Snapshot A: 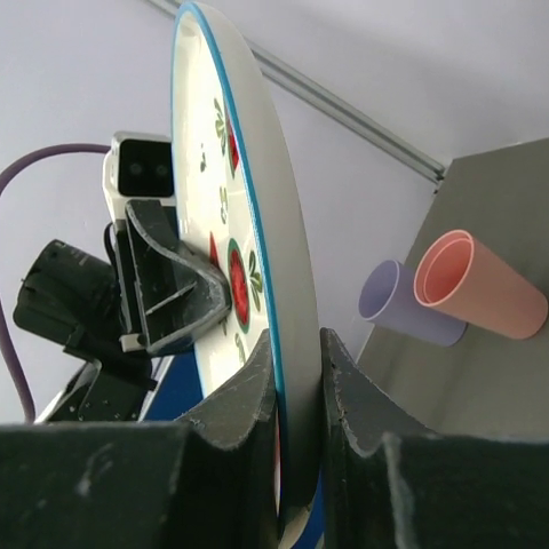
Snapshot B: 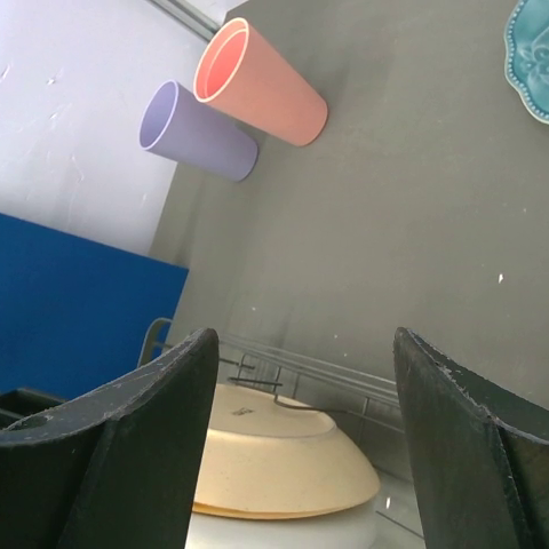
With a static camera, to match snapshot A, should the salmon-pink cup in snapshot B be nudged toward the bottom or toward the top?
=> toward the bottom
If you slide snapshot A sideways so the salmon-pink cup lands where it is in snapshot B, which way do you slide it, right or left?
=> left
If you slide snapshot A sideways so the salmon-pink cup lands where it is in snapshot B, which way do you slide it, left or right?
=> left
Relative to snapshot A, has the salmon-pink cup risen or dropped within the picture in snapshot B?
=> risen
